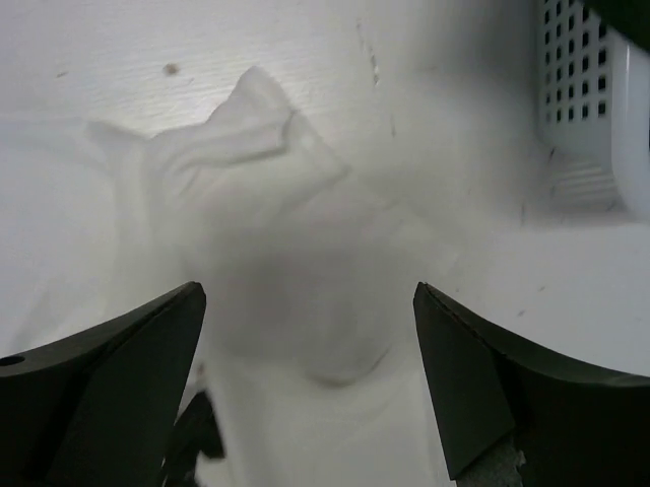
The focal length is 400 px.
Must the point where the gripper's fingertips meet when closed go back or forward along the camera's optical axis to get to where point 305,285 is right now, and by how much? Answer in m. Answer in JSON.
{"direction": "forward", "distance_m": 0.097}

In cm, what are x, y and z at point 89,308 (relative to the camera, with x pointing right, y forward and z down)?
(-13.7, 22.9, 3.5)

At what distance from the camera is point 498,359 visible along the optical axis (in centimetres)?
8.1

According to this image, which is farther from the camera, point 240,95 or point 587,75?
point 240,95

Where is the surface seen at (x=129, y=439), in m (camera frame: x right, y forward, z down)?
(-0.047, 0.095, 0.046)

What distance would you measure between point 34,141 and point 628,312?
0.396m

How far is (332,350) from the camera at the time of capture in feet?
0.852

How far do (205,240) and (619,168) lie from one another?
0.204 m

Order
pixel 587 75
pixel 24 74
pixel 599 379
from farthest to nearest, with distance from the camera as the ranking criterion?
pixel 24 74 → pixel 587 75 → pixel 599 379

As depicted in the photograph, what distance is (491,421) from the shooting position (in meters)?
0.083

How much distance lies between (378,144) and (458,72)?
63 millimetres

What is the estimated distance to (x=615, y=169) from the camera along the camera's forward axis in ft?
0.520

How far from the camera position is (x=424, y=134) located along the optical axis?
0.773 ft

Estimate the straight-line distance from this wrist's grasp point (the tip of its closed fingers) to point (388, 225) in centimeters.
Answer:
11.1

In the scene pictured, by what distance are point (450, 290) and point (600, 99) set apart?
0.136 metres

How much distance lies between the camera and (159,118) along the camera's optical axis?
21.4cm

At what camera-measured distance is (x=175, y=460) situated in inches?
10.11

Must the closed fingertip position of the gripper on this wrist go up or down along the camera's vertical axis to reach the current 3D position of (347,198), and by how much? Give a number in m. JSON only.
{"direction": "up", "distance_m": 0.047}

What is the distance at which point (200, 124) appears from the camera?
8.57 inches

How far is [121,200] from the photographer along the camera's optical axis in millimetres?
221

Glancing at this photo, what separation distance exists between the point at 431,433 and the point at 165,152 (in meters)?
0.258

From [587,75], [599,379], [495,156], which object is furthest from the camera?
[495,156]

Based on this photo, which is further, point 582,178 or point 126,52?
point 582,178

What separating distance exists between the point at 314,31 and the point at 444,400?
19.5 cm

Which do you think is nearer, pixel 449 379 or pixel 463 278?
pixel 449 379

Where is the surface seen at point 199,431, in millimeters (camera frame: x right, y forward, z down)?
(-81, 255, 118)

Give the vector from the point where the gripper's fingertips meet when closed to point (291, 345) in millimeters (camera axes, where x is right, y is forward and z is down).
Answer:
(-15, 105, 45)
